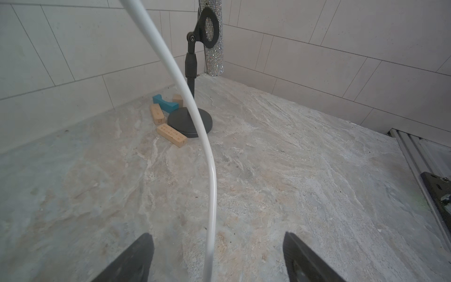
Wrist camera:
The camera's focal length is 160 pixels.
how much further forward from the fingertips to the teal block at (168, 107)
Tell me briefly.
=> 0.358 m in the pointing direction.
Please report the left/right offset of the black stand at (179, 119) from the gripper. Tell me briefly.
=> Close to 0.099 m left.
Is the teal block at (168, 107) positioned to the left or right of the gripper in this frame? Tell me briefly.
=> Left, as far as I can tell.
Could you estimate how far the black stand at (179, 119) is from the camera? Tell me briefly.
=> It's roughly 0.390 m from the lens.
